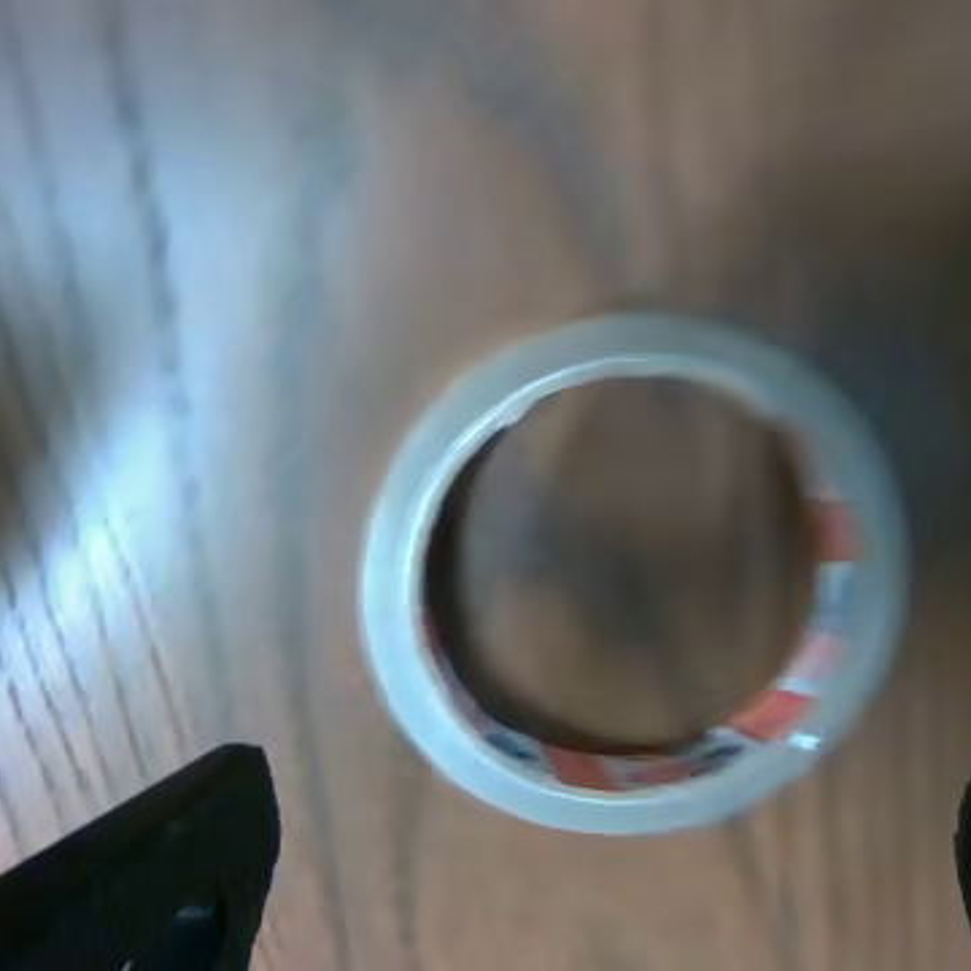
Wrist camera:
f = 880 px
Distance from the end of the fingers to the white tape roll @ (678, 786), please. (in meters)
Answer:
0.071 meters
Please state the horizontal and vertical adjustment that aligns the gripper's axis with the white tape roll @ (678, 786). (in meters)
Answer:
0.013 meters right; 0.049 meters down
